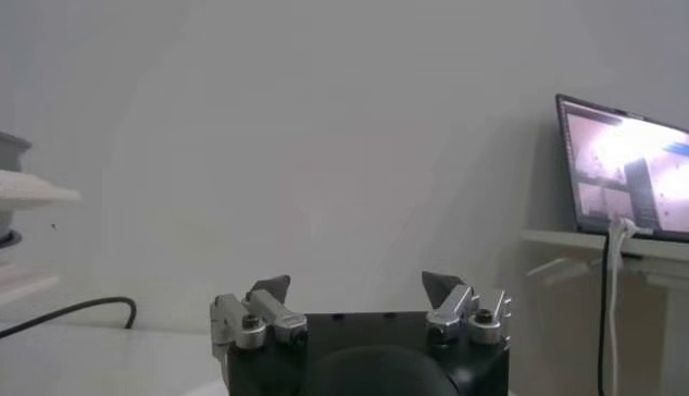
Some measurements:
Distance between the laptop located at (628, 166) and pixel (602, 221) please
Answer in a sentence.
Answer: I'd say 0.156 meters.
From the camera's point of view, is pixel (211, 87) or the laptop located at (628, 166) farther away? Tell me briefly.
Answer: The laptop located at (628, 166), by depth.
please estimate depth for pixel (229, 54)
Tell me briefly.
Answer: Around 0.559 meters.
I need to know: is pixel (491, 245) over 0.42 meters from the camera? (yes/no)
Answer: Yes
